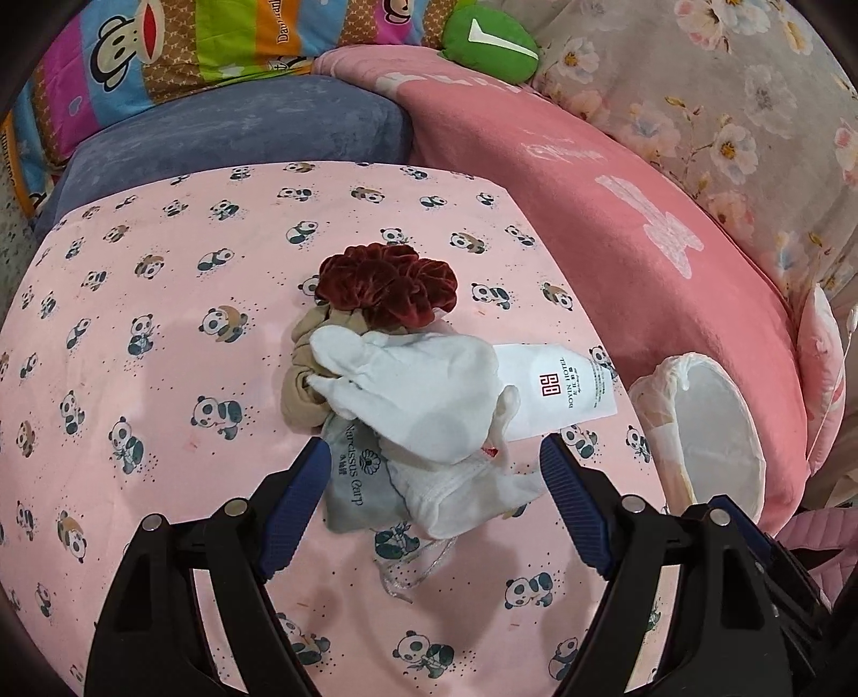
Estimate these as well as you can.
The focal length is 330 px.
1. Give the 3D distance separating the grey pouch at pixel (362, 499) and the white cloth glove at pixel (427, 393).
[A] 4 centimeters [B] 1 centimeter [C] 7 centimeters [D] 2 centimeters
C
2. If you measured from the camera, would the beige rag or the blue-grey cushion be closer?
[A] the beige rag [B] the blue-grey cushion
A
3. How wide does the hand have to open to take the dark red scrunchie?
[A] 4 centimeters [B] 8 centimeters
B
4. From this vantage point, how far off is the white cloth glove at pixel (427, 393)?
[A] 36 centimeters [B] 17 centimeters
B
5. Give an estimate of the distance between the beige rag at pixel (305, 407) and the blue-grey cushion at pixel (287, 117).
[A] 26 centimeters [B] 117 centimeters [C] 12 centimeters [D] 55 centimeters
D
